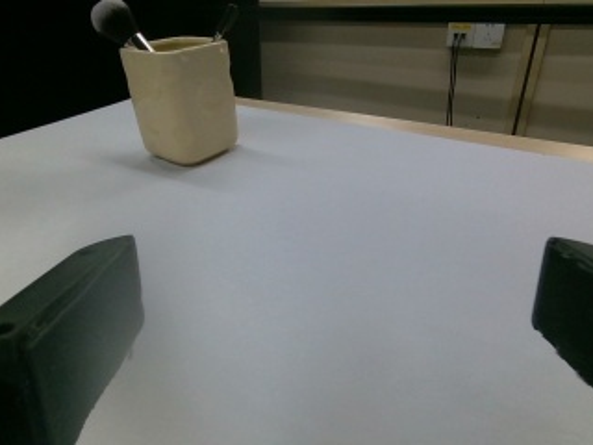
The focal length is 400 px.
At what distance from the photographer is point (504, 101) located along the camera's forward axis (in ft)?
4.435

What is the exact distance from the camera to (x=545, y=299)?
8.9 centimetres

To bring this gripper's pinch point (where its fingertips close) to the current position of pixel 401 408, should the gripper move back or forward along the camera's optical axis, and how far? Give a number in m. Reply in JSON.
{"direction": "forward", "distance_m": 0.060}

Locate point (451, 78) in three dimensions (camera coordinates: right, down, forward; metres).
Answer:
(0.537, -0.499, 1.387)

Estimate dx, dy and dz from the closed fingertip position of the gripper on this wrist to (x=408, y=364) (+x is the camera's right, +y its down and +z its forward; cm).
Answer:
(4.4, 6.1, 7.9)

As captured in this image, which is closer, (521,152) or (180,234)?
(180,234)

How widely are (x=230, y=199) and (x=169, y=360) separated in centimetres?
16.4

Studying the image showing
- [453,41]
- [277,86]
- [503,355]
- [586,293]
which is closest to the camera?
[586,293]

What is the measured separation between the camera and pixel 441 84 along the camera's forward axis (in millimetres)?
1417

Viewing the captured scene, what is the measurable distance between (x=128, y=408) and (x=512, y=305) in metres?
0.201

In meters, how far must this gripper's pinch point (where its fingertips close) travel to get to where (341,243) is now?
0.167

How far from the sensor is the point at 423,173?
1.188 feet

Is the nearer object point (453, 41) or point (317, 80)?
point (453, 41)

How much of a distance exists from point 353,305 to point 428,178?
0.567 ft

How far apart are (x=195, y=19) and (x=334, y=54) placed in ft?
2.094

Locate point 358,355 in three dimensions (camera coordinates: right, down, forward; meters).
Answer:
(0.031, 0.065, 0.198)

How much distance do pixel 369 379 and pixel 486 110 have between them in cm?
143.7

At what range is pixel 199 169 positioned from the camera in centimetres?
39.5

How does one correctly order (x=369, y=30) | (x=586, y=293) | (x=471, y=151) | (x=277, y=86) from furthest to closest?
1. (x=277, y=86)
2. (x=369, y=30)
3. (x=471, y=151)
4. (x=586, y=293)

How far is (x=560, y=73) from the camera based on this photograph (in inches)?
49.17

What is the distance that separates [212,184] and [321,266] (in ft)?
0.511

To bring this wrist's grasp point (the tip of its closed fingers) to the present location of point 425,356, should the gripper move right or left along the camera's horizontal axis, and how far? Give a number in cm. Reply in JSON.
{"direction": "right", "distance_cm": 5.3}

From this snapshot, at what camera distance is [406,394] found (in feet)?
0.585

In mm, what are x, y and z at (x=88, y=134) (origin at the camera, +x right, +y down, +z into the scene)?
(-265, -112, 511)

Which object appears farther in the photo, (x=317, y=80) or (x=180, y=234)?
(x=317, y=80)

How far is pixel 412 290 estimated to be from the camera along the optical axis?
23.4 cm

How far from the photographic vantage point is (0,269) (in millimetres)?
273
